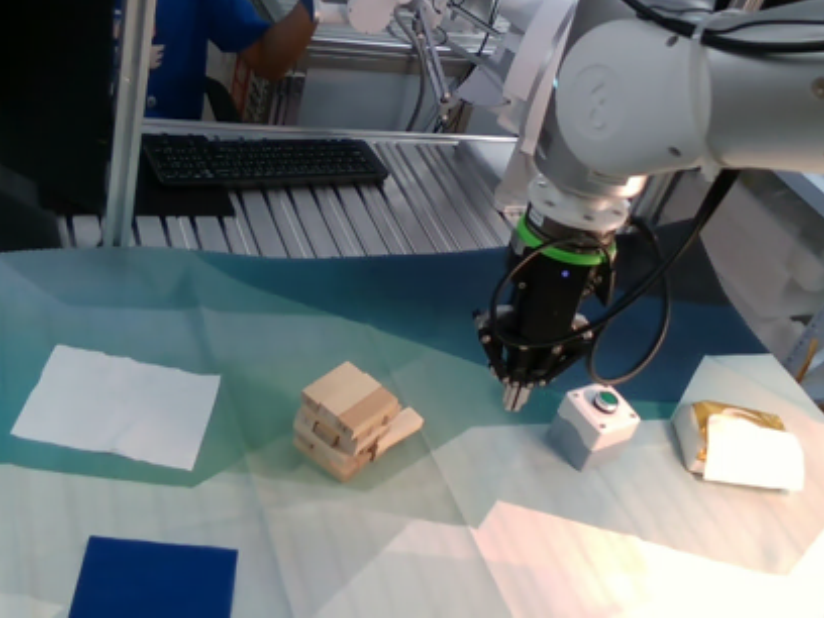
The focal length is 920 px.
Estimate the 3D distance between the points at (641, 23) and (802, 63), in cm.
12.1
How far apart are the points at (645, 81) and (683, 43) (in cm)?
3.1
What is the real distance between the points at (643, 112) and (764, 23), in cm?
8.4
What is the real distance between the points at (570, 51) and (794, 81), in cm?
15.9
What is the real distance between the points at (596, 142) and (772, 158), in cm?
11.2
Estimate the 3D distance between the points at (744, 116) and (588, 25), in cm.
23.8
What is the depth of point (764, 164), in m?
0.52
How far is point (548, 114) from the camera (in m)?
0.77
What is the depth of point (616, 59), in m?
0.55
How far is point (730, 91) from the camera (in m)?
0.50
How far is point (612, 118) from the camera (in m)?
0.56
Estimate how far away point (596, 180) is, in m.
0.75
